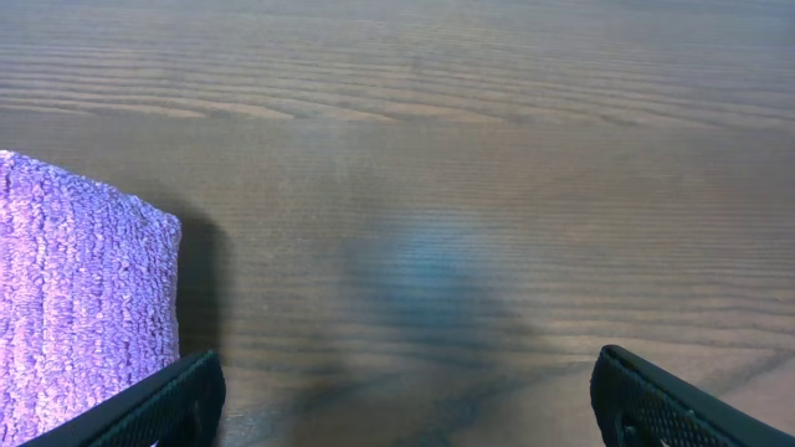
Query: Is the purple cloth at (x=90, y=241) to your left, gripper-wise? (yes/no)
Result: Yes
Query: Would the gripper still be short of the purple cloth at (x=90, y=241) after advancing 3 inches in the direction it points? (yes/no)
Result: No
